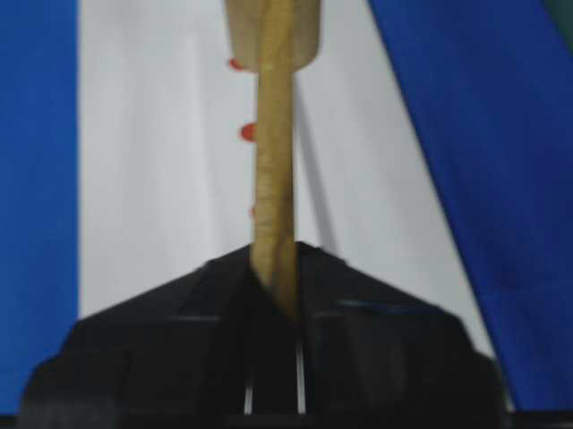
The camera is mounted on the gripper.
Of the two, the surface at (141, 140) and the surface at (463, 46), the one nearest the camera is the surface at (141, 140).
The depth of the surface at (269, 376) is 12 cm.
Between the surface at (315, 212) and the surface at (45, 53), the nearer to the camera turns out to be the surface at (315, 212).
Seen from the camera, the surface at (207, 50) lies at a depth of 42 cm.
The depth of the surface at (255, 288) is 12 cm.
